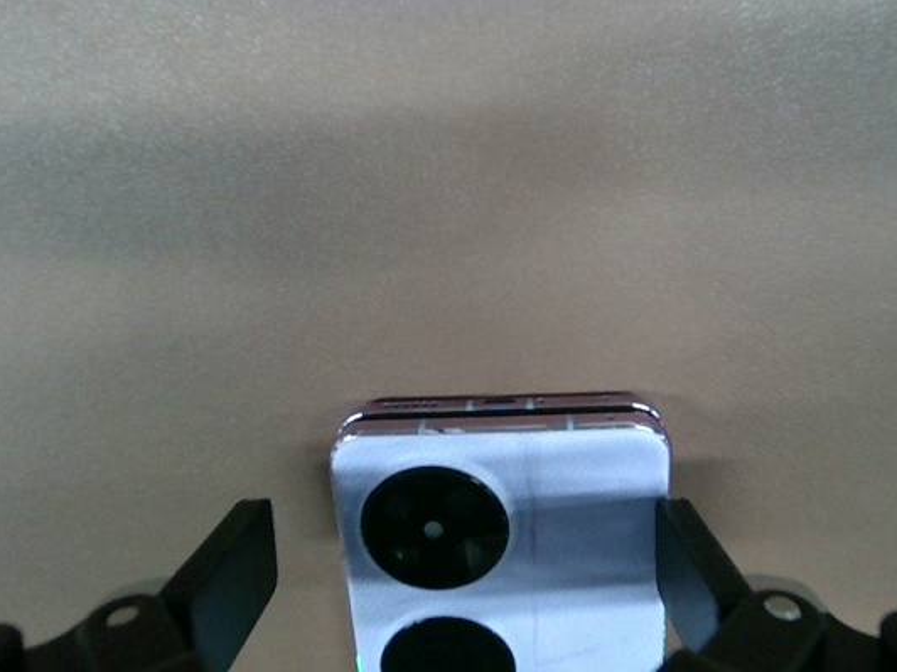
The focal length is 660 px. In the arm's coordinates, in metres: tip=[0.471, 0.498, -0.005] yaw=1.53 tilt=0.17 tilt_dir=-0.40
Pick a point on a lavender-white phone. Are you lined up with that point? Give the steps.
Lavender-white phone: at (523, 539)
Where the gripper would land: (467, 507)
Error right in the image ≈ 0.015 m
Error up in the image ≈ 0.008 m (as if seen from straight overhead; perspective puts the point's pixel below the landing spot)
Image right, in the arm's axes = (cos(yaw), sin(yaw)) = (cos(1.53), sin(1.53)) = (0.041, 0.999)
Image up, in the arm's axes = (-sin(yaw), cos(yaw)) = (-0.999, 0.041)
Move = error right × image right + error up × image up = 0.015 × (0.041, 0.999) + 0.008 × (-0.999, 0.041) = (-0.007, 0.015) m
Target = tip + move = (0.471, 0.498) + (-0.007, 0.015) = (0.464, 0.513) m
Distance to move = √((-0.007)² + 0.015²) = 0.017 m
Lined up (within 0.02 m)? 0.017 < 0.02, so yes
